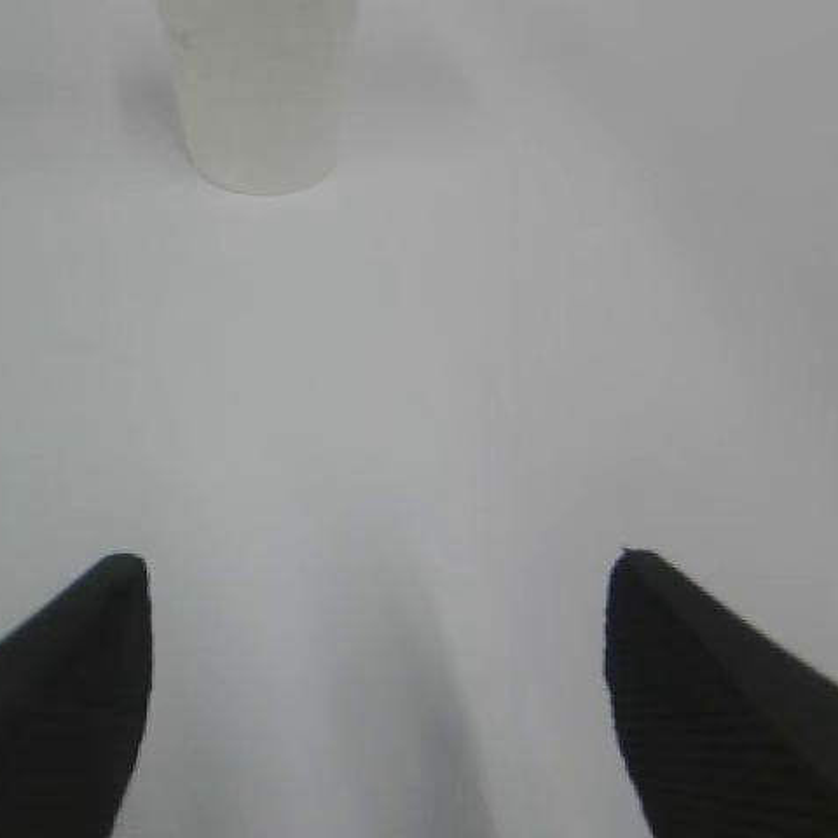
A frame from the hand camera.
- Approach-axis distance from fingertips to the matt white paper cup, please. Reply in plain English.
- Looks like 0.17m.
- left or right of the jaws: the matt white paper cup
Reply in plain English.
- From what I can see, left.
